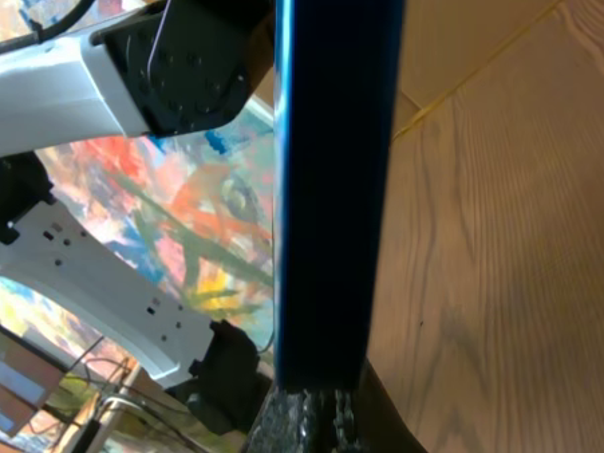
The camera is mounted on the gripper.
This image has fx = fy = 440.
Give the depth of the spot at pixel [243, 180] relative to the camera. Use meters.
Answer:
About 1.02 meters.
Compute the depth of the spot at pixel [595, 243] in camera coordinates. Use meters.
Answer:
About 0.33 meters.
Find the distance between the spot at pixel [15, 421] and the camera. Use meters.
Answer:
About 1.99 meters.
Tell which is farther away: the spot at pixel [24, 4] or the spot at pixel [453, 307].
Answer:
The spot at pixel [24, 4].
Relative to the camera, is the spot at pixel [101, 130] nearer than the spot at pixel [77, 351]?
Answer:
Yep.
